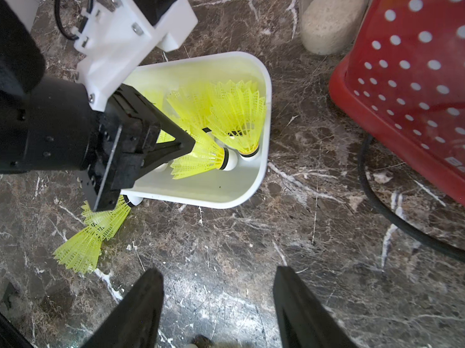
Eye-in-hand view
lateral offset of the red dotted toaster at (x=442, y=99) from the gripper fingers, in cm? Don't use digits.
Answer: right: thirteen centimetres
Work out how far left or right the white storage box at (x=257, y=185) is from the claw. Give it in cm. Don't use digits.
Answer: right: four centimetres
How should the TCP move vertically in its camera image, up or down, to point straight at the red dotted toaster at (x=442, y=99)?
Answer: up
